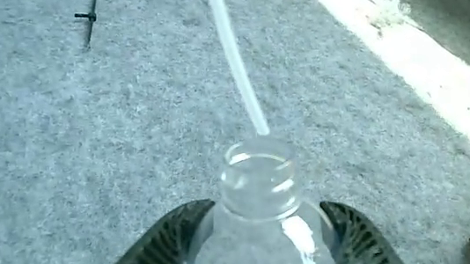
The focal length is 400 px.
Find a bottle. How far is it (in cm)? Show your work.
Pixel: (246, 226)
Edges: (192, 239), (334, 239)
Size in the image = 334 - 192 = 142 px
Real size: about 3.9 cm
Depth = focal length * real size / size in the image = 400 * 3.9 / 142 = 11.0 cm
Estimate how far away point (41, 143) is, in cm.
22.3
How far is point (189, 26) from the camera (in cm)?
30.3
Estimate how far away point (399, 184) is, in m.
0.24
